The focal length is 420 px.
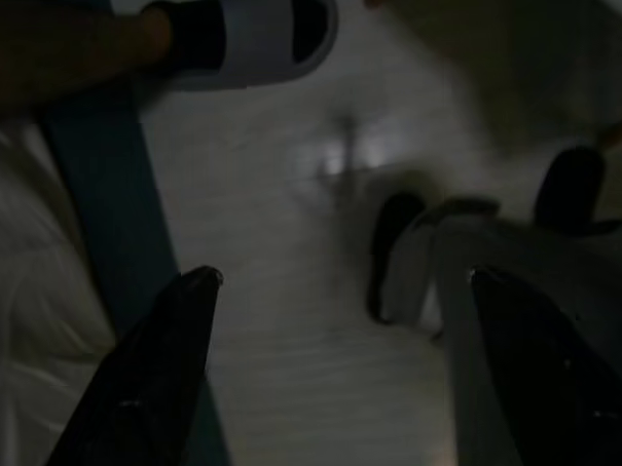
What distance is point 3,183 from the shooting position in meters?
0.296

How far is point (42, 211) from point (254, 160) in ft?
1.071

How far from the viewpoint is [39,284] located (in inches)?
12.14

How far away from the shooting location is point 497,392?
0.095m

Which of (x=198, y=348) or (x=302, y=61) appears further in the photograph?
(x=302, y=61)

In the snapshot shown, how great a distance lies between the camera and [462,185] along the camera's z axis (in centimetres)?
57.0

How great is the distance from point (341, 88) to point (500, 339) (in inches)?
20.58

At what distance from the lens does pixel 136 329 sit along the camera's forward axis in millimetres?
80

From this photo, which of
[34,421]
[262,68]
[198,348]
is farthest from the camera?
[262,68]

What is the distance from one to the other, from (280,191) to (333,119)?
0.127 m

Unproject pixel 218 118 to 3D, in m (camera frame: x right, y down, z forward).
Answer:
(-0.133, -0.165, 0.607)

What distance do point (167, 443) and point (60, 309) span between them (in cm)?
29.4

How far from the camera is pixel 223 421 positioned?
716mm

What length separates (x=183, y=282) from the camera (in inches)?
3.69

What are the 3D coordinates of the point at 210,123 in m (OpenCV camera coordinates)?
(-0.145, -0.158, 0.609)

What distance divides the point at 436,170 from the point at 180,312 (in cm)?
53.5

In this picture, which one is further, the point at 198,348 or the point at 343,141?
the point at 343,141

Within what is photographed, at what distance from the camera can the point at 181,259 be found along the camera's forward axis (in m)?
0.659

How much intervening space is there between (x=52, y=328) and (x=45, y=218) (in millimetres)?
84

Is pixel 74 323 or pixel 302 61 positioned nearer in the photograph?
pixel 74 323

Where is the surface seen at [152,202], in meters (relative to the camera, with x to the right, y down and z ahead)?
(-0.204, -0.039, 0.542)

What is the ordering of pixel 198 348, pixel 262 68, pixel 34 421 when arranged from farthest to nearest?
1. pixel 262 68
2. pixel 34 421
3. pixel 198 348

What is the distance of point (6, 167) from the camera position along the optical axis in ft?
0.979
